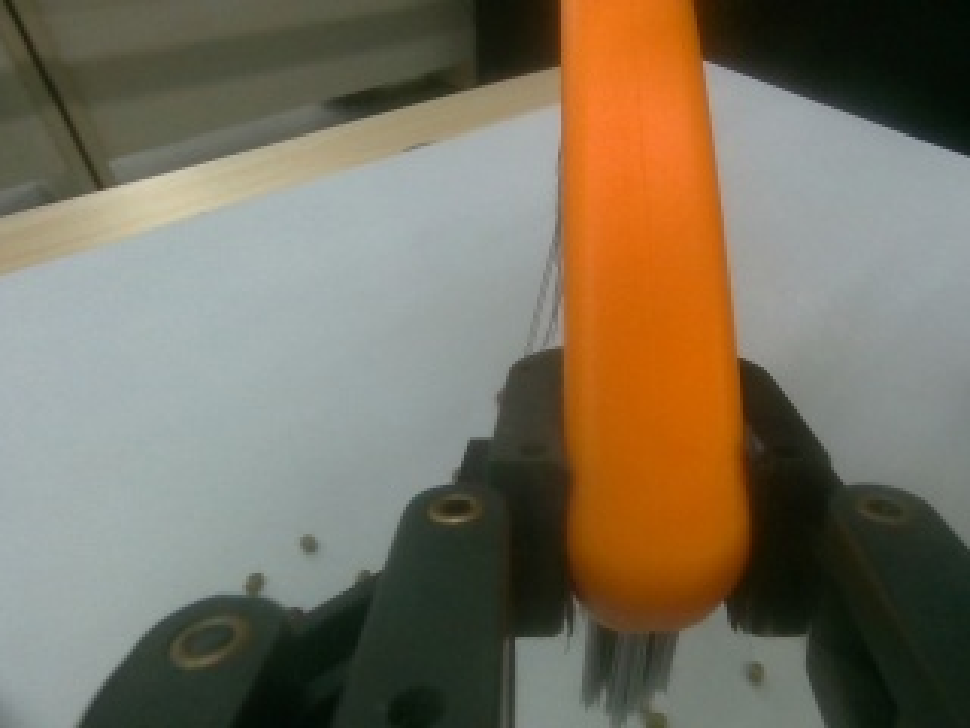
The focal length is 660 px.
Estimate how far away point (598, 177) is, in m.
0.092
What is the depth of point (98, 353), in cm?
25.5
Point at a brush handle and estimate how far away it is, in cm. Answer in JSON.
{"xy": [656, 523], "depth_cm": 7.6}
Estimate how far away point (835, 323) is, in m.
0.289
